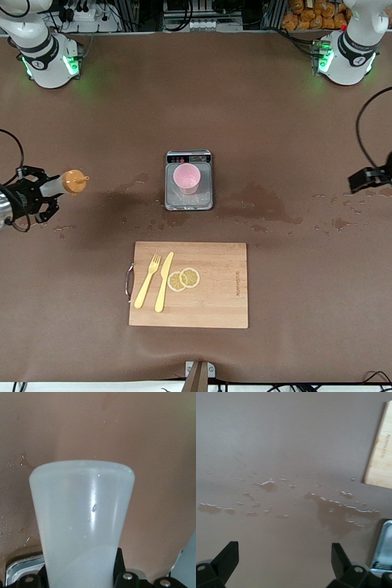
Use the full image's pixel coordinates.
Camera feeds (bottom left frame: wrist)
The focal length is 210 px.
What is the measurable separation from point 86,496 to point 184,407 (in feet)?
1.48

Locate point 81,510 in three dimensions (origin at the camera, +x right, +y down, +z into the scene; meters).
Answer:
(-0.008, 0.010, 0.109)

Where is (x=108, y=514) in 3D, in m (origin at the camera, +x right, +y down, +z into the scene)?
(0.006, 0.013, 0.118)

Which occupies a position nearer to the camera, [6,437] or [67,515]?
[67,515]

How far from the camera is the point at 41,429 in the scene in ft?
1.07

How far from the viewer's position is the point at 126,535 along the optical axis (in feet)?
2.03

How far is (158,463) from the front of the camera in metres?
0.52

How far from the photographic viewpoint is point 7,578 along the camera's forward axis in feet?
1.40

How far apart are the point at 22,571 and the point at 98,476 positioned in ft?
1.24

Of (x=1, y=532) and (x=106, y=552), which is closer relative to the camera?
(x=106, y=552)

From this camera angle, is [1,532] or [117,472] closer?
[117,472]

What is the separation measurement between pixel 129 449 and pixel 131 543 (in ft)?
1.09

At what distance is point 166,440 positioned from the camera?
1.611 feet

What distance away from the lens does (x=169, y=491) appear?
0.62 m

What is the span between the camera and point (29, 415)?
0.31 m

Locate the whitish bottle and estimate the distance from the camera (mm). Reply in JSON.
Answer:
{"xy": [83, 524], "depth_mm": 110}

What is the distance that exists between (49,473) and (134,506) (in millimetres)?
473

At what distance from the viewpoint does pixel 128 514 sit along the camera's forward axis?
57.2 centimetres
